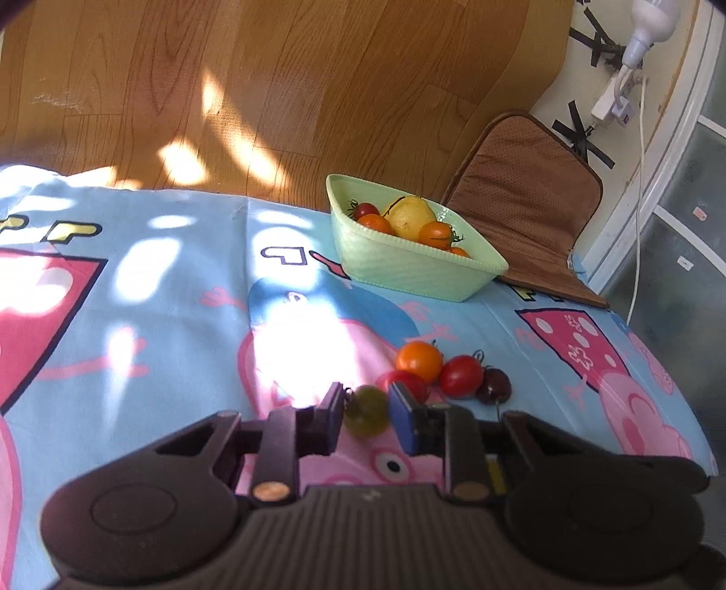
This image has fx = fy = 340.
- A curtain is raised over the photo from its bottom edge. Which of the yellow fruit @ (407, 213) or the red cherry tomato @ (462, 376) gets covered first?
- The red cherry tomato
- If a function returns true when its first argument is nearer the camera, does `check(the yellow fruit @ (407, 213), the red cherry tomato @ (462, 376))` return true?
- No
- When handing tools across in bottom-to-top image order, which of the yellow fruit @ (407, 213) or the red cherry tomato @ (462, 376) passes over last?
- The yellow fruit
